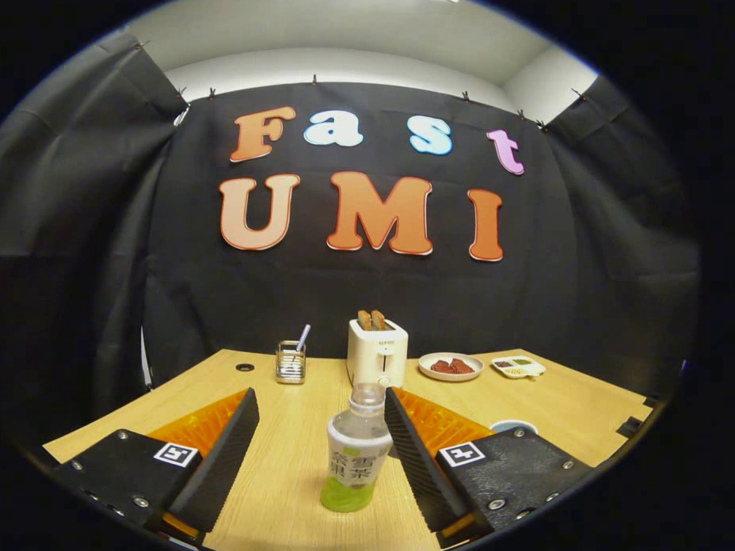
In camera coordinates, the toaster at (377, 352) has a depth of 50 centimeters.
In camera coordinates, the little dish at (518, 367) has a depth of 61 centimeters.
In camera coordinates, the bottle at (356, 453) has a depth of 16 centimeters.
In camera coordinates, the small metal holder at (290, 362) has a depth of 55 centimeters.
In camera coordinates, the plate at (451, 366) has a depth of 65 centimeters.
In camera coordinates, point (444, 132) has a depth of 92 centimeters.
